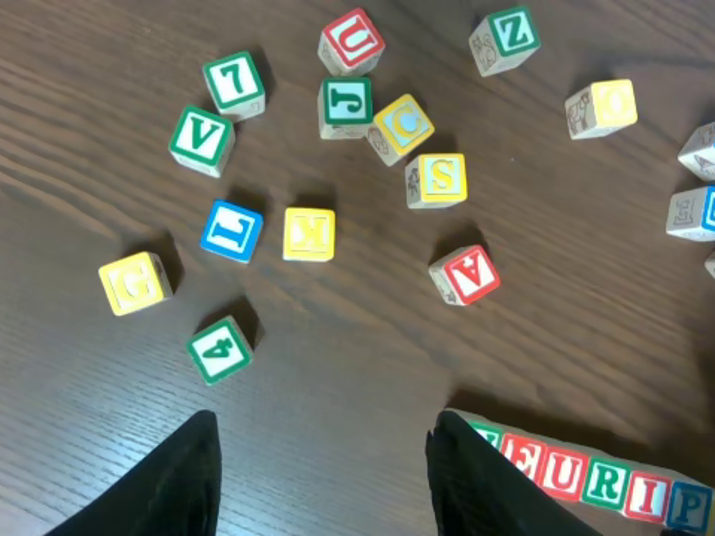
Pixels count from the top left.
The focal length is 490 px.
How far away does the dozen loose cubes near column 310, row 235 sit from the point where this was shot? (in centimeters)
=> 29.1 cm.
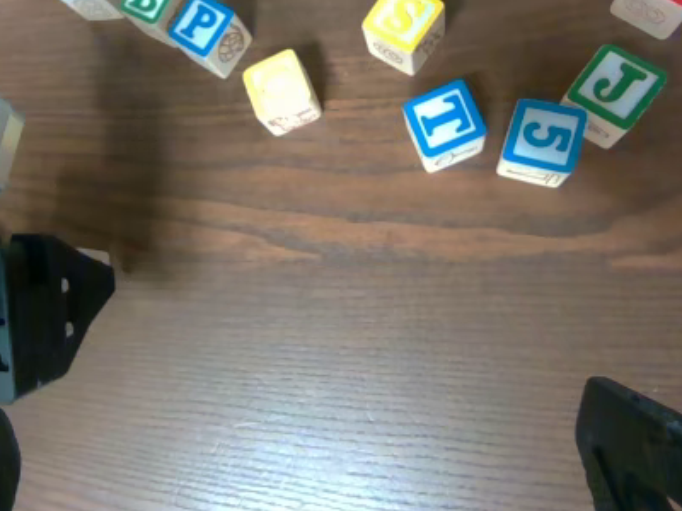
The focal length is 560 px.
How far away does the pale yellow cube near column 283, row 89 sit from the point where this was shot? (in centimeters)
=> 27.8 cm.
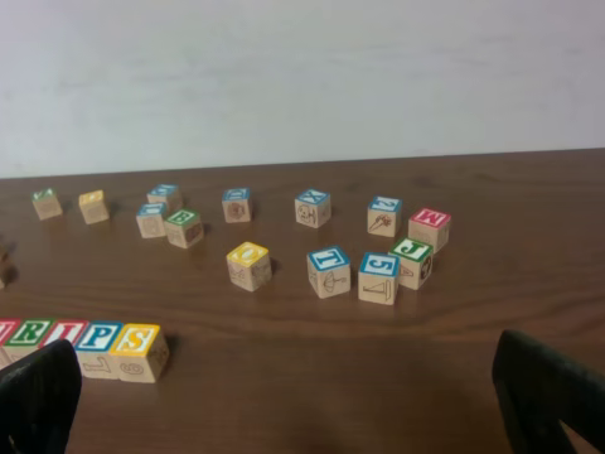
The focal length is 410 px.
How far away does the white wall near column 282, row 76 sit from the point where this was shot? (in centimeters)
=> 56.6 cm.
